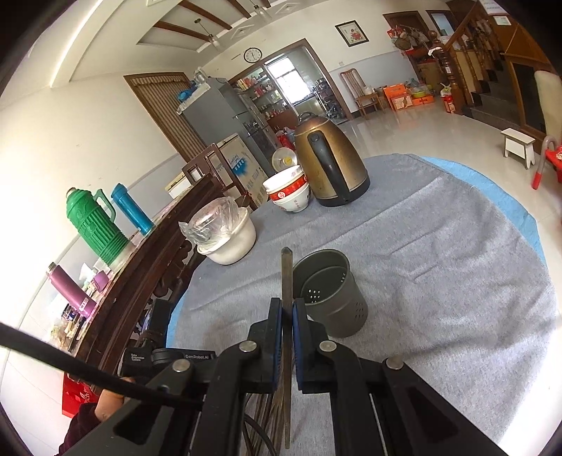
1. Report the depth value at the surface at (300, 294).
10.6in
2. Report the depth value at the surface at (338, 271).
10.7in
3. Report the depth value at the surface at (288, 88).
144.7in
4. Report the depth value at the surface at (275, 183).
21.6in
